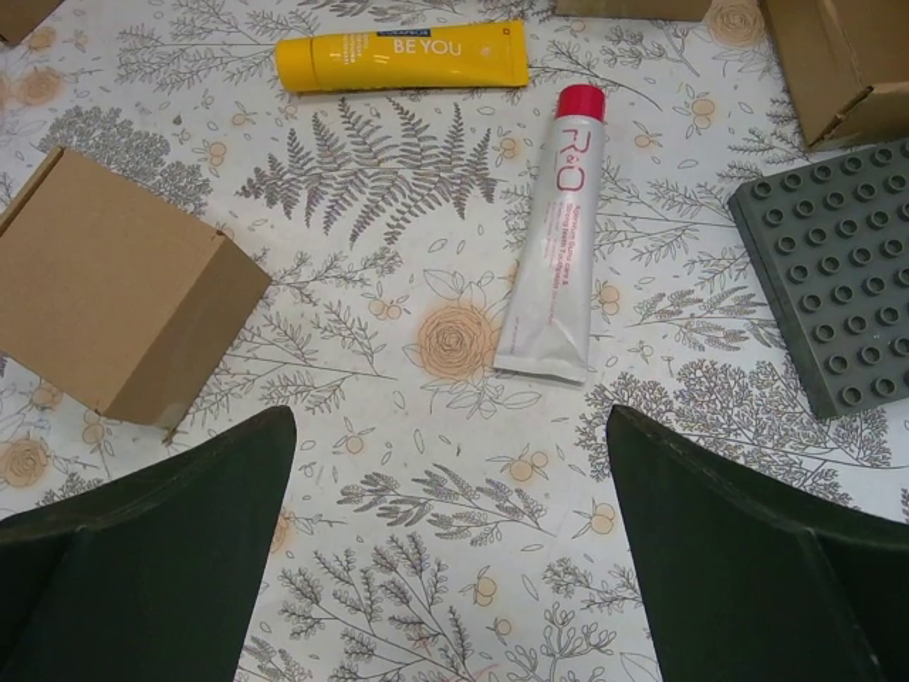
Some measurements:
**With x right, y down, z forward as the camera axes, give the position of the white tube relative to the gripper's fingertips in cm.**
(4.8, -2.3, 14.4)

